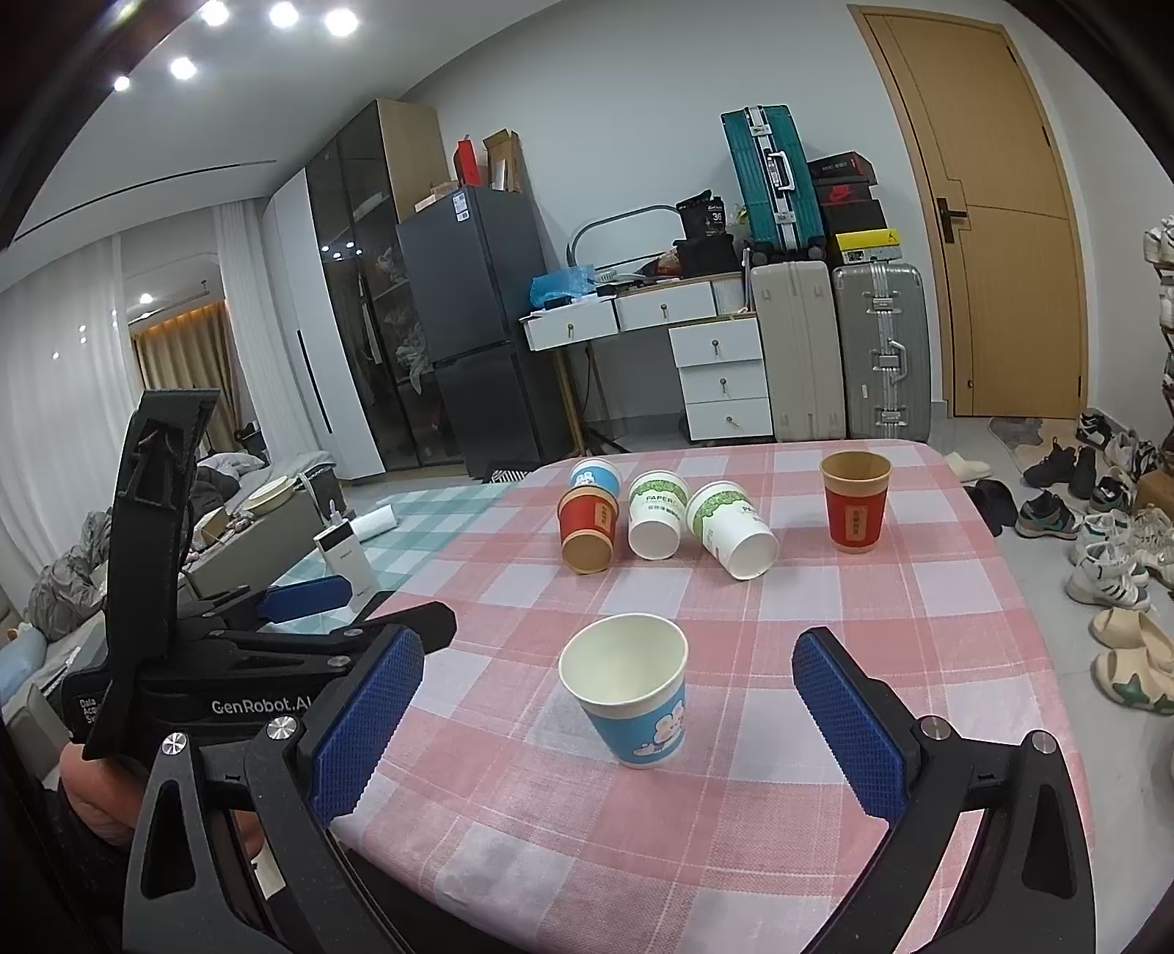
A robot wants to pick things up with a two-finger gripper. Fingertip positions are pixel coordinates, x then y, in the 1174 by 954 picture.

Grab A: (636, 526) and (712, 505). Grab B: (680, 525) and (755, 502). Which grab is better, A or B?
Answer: B

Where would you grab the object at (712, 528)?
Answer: [[684, 531], [760, 508]]

